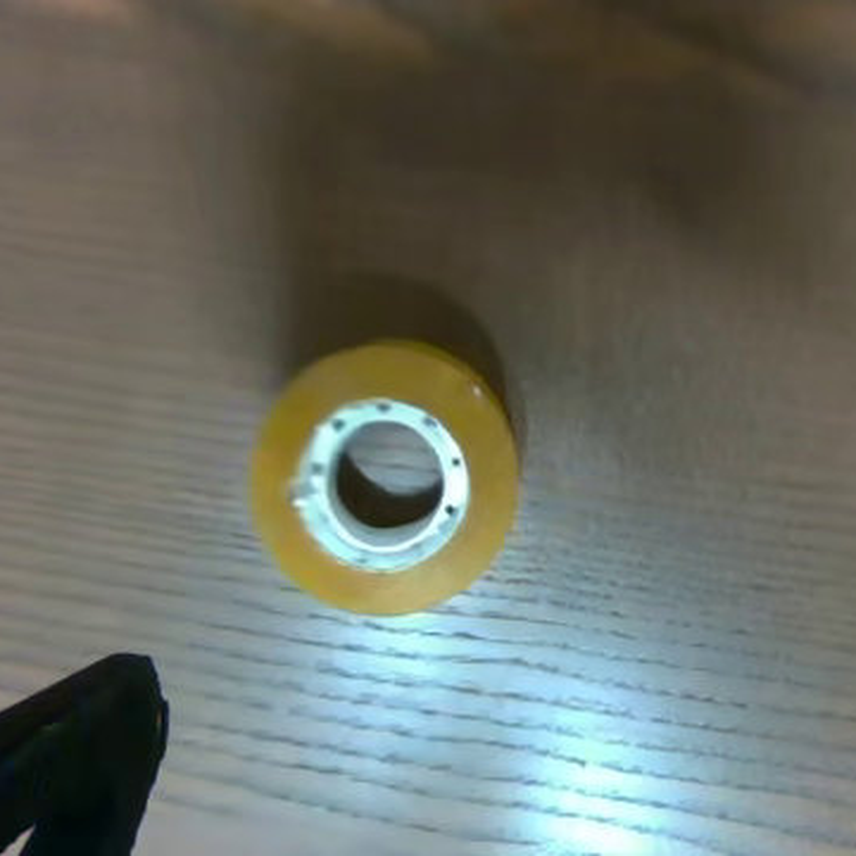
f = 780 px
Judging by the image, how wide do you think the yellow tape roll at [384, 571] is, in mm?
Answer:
Roughly 53 mm.
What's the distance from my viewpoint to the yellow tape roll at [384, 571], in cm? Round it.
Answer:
Roughly 16 cm.
